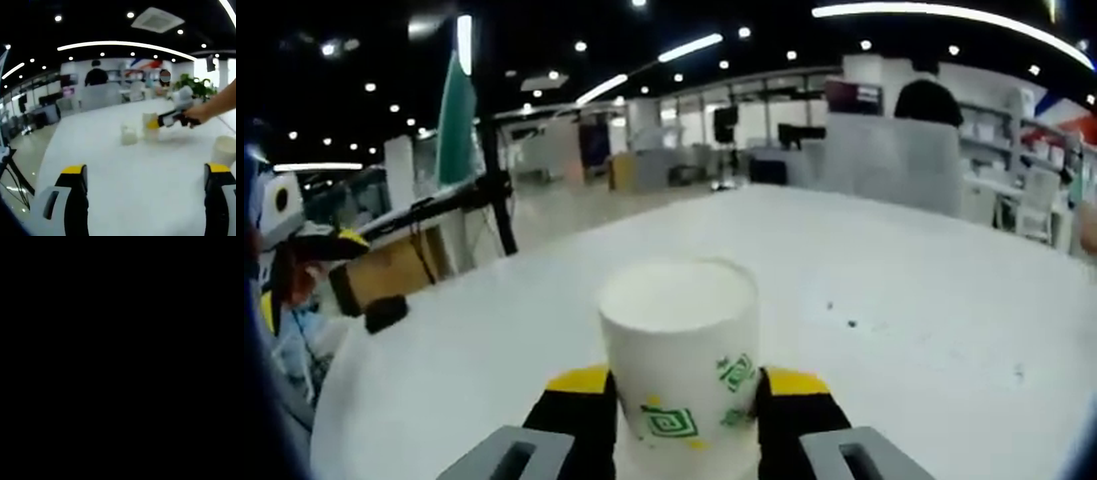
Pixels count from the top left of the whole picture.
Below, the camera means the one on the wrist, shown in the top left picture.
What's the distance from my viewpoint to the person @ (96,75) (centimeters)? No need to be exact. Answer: Around 224 cm.
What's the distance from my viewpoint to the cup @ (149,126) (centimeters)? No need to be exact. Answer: Around 35 cm.
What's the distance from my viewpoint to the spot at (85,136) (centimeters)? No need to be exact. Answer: Around 51 cm.
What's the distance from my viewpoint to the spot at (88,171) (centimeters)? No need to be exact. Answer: Around 28 cm.
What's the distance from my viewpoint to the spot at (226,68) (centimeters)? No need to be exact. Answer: Around 251 cm.
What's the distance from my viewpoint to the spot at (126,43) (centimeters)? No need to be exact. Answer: Around 329 cm.
